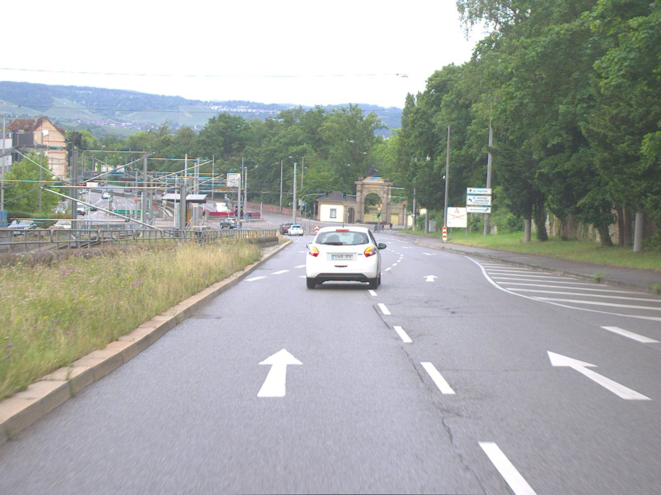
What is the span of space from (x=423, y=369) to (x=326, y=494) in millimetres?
6746

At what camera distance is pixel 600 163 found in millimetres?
59541

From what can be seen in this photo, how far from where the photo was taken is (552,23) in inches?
2450

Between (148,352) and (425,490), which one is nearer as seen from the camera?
(425,490)

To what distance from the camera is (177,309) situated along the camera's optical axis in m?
21.6

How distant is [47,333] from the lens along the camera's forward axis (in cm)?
1326

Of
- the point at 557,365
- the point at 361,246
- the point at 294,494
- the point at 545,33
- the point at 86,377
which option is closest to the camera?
the point at 294,494

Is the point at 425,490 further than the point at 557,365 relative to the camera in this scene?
No

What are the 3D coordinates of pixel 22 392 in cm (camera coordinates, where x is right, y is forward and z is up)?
(-235, 1082, -110)

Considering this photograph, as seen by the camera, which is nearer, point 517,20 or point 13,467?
point 13,467

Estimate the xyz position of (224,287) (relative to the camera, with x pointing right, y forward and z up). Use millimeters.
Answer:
(-2171, 28990, -812)

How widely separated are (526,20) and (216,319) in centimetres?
4789

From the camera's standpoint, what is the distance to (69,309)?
636 inches

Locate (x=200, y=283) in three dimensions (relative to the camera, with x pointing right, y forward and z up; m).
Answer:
(-2.42, 26.49, -0.66)

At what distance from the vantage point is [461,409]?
11.4 m

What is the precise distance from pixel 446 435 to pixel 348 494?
2274 millimetres

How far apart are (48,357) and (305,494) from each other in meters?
5.29

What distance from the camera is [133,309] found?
17421 mm

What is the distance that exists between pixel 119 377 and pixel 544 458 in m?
5.68

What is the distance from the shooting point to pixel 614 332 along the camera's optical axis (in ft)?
66.1

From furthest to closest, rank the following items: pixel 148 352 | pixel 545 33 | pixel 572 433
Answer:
pixel 545 33 → pixel 148 352 → pixel 572 433

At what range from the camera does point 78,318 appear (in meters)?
16.0

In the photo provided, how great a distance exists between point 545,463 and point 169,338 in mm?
9943
